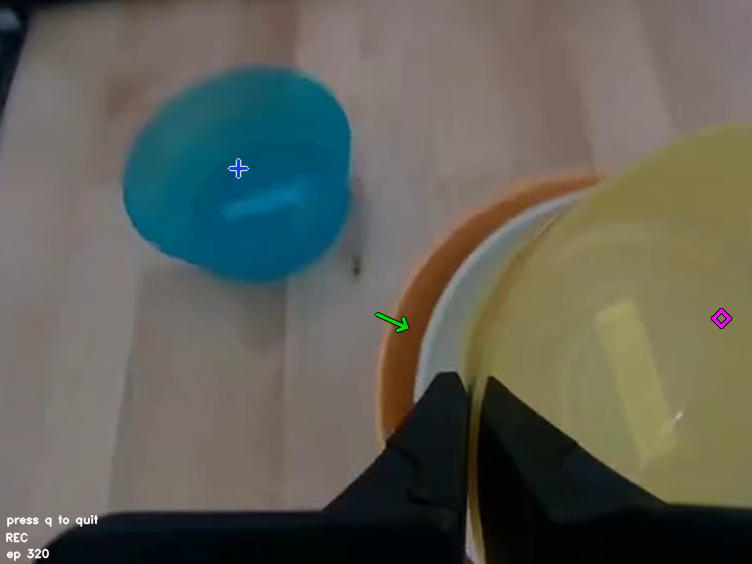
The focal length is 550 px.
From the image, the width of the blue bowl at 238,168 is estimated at 4.7 inches.
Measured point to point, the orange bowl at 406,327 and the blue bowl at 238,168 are 7.3 inches apart.
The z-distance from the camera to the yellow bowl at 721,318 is 5.4 inches.
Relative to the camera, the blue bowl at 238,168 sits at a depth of 12.9 inches.
